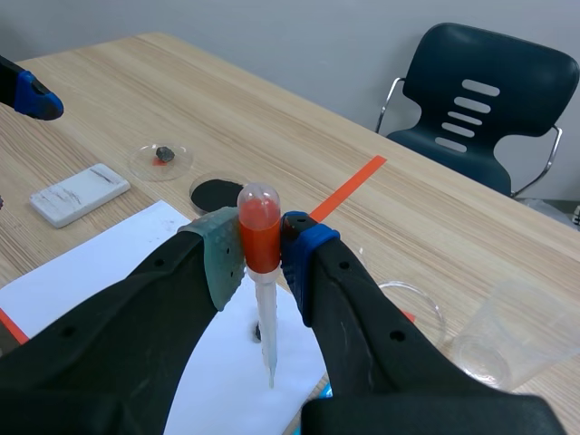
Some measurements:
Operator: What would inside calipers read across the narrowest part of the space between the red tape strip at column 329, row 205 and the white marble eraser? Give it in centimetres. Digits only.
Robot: 24.6
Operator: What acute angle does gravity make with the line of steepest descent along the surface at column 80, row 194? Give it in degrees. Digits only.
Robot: 90
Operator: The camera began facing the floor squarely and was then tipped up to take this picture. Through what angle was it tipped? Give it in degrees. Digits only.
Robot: 45
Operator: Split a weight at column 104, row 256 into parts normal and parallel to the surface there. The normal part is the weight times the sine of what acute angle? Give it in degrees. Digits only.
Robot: 90
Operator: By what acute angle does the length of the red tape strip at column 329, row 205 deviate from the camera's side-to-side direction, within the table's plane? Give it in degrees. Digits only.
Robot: 52
